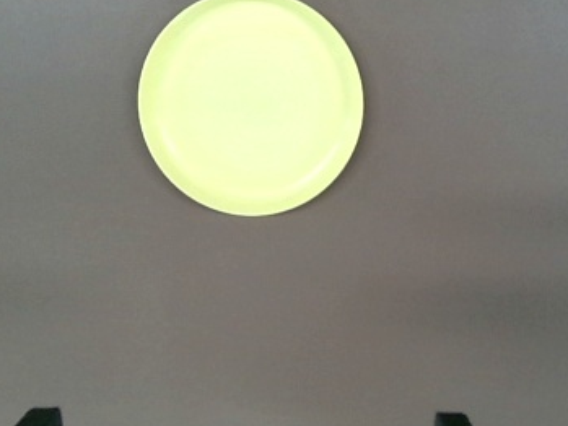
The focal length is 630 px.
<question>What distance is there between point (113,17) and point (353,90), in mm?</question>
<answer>206 millimetres</answer>
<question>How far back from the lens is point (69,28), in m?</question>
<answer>0.518 metres</answer>
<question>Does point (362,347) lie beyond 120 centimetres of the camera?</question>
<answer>no</answer>
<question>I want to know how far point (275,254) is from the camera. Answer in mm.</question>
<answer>559 millimetres</answer>
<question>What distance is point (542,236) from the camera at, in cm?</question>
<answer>54.6 centimetres</answer>
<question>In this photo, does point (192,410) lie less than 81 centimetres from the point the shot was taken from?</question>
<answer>yes</answer>
